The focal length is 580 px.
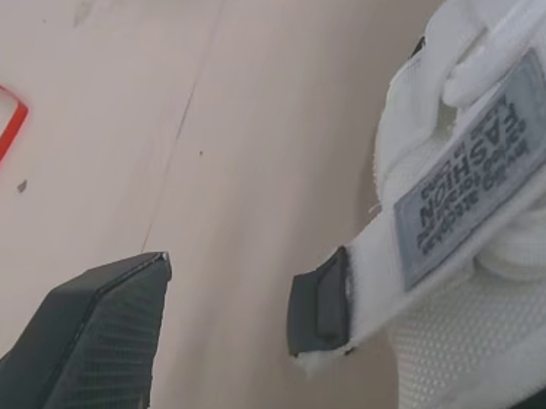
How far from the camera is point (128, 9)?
13.96 inches

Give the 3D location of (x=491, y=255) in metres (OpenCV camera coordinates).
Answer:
(0.028, 0.007, 0.073)

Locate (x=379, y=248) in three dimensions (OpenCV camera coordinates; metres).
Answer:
(0.017, 0.007, 0.090)

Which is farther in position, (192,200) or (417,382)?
(192,200)

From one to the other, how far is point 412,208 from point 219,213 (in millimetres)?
122

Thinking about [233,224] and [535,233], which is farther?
[233,224]

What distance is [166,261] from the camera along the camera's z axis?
0.339ft

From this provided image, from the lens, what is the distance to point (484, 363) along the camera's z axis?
70 millimetres

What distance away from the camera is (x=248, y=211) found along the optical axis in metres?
0.195

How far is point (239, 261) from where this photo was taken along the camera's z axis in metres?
0.184

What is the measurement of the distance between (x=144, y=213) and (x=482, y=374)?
0.178 meters

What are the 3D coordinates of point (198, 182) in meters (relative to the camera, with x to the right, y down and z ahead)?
(-0.028, -0.008, 0.220)

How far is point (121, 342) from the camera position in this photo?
80 mm

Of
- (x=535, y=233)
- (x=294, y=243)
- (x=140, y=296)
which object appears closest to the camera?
(x=535, y=233)

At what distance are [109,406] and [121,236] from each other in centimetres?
16.0

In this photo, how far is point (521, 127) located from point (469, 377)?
0.033 m

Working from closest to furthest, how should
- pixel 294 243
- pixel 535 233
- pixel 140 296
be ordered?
pixel 535 233, pixel 140 296, pixel 294 243

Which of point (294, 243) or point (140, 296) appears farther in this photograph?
point (294, 243)

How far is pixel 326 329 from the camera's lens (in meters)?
0.088

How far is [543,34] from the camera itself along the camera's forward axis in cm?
7.8

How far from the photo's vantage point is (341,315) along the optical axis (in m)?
0.087

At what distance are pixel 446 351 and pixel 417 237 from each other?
0.017 metres
